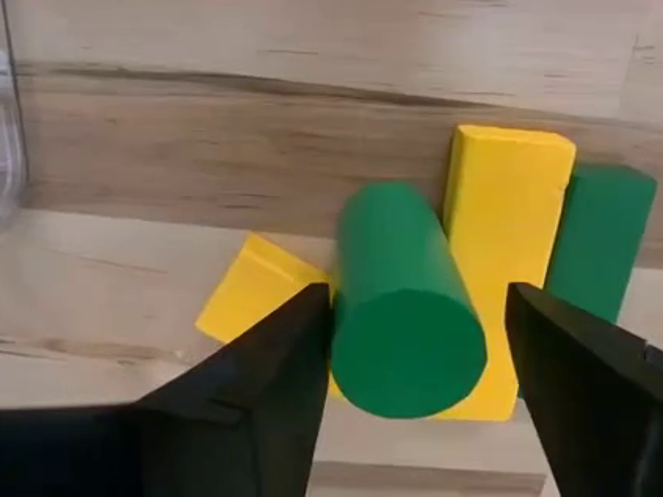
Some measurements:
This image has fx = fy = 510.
- The yellow wedge is where the yellow bar has to end up. Which way does it move, left or right?
- Left
- depth check: moving the green block at (601,239) to the green cylinder, does it go closer to the camera or farther from it?
- Closer
- What lateral direction should the gripper take to retreat from the green block at (601,239)?
- Left
